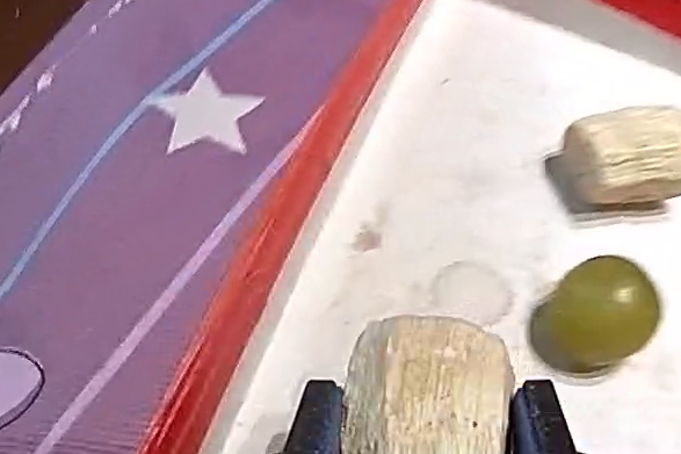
If the gripper fingers can only open to 5 centimetres, is the green fruit at (596, 311) narrow enough to fit between them? (Y/N) Answer: Y
right or left: to end up in the horizontal centre of the frame, which way does the green fruit at (596, 311) move? Answer: left
